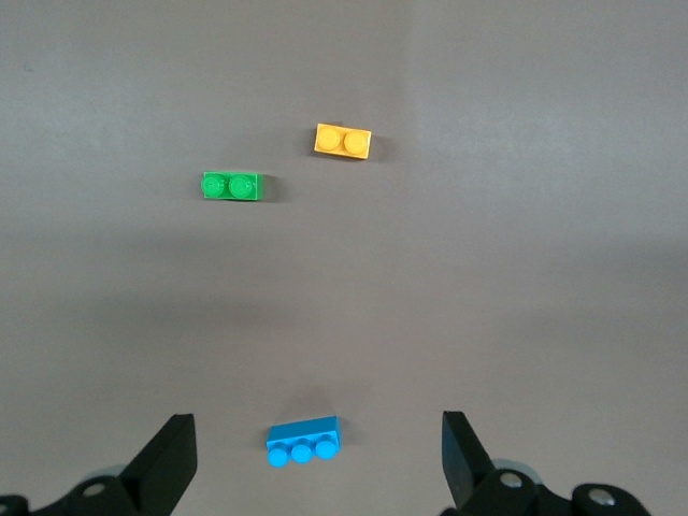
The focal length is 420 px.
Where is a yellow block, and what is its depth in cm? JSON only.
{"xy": [342, 142], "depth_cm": 47.6}
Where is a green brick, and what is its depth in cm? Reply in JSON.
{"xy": [232, 186], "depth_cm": 47.5}
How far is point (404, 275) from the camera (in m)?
0.543
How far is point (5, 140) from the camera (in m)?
0.510
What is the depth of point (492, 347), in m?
0.561
